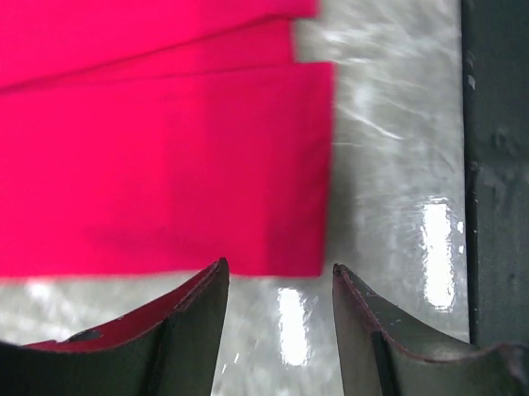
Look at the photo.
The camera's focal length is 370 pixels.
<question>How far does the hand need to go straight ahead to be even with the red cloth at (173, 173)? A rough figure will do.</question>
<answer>8 cm ahead.</answer>
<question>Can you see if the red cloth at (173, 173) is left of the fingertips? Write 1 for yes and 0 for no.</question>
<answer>1</answer>
